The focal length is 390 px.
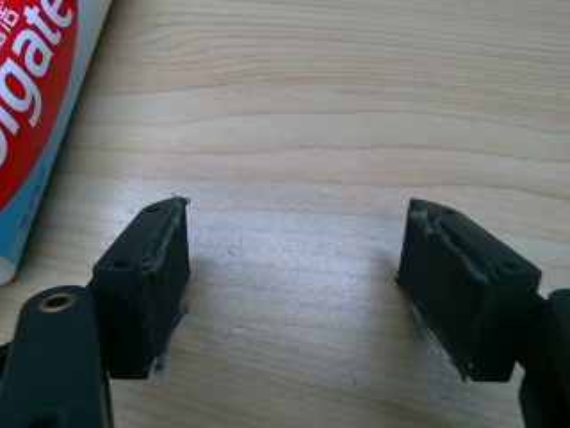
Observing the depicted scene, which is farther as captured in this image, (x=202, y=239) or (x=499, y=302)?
(x=202, y=239)

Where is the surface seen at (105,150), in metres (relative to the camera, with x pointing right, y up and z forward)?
(-0.060, 0.021, 0.126)

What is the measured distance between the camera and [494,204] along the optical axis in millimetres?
126

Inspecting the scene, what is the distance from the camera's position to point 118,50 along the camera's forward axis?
0.15 metres

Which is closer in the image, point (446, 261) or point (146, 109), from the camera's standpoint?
point (446, 261)

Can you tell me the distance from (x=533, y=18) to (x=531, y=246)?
0.11 m

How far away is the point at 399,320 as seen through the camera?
4.19 inches

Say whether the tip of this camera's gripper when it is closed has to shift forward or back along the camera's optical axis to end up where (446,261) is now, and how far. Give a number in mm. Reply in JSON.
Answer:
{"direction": "back", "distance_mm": 35}

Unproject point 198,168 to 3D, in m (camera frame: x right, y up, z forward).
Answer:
(-0.028, 0.015, 0.125)

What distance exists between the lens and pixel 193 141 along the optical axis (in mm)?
129

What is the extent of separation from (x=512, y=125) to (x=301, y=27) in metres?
0.09

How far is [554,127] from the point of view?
142 millimetres

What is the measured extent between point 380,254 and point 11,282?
10.5 centimetres

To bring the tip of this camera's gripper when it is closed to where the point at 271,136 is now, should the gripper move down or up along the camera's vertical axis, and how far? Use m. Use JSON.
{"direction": "up", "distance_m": 0.033}

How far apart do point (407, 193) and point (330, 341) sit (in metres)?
0.05

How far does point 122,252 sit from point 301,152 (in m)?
0.08

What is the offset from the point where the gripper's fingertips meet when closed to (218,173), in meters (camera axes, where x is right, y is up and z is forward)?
(-0.024, 0.019, 0.011)

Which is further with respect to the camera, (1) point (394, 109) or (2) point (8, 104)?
(1) point (394, 109)

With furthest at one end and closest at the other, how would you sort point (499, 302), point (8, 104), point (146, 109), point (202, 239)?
point (146, 109) → point (202, 239) → point (8, 104) → point (499, 302)

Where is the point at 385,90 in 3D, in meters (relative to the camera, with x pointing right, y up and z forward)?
(0.037, 0.046, 0.146)

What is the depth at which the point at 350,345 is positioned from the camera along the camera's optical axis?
10.2 cm

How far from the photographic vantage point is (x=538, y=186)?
5.10 inches

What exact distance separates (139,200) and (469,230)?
0.09m

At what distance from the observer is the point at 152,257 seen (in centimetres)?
6.8

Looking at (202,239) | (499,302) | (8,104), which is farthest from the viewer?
(202,239)

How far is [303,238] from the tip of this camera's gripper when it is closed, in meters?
0.004

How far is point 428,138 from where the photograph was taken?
0.14 metres
